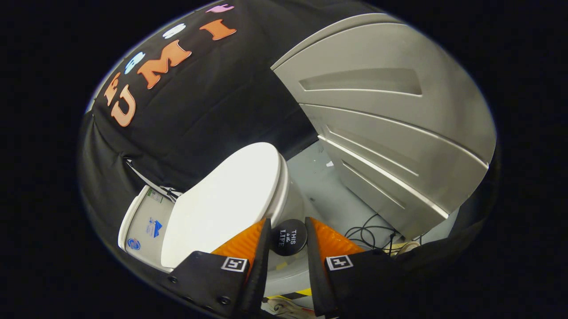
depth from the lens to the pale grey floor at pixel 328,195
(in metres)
0.534 m
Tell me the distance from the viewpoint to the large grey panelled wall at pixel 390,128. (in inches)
5.4 in
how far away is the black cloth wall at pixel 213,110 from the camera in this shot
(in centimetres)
76.2 cm
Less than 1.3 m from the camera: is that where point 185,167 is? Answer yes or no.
yes
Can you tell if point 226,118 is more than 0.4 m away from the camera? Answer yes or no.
yes
